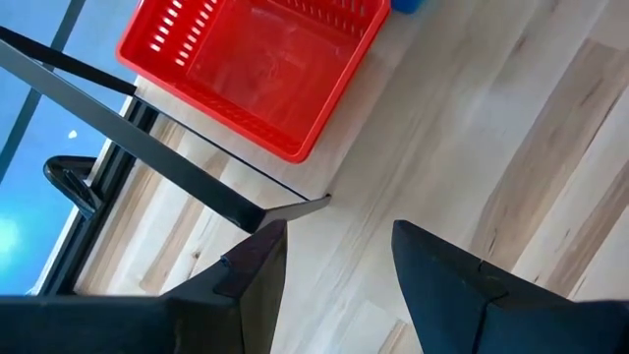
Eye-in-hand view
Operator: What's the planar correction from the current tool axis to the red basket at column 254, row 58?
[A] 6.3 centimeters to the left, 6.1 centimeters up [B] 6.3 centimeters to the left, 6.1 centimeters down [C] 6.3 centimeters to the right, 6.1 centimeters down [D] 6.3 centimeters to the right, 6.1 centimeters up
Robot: A
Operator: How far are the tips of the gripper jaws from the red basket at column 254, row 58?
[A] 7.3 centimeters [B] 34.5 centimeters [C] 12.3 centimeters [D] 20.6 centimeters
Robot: D
